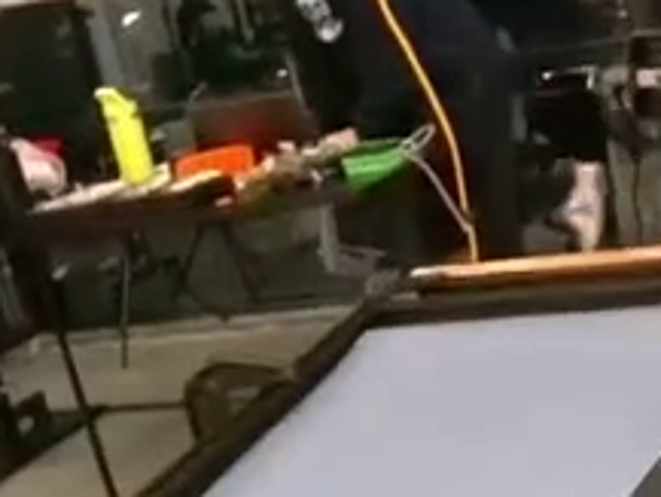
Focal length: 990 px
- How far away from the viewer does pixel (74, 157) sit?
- 2.98 m
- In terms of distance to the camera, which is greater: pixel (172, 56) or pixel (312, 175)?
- Pixel (172, 56)
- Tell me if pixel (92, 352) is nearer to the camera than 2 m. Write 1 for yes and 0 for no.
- 0
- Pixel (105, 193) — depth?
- 2.66 m
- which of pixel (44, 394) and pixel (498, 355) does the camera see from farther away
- Pixel (44, 394)
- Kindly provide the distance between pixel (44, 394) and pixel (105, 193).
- 1.02 m
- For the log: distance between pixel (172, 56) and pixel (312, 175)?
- 1.05 m
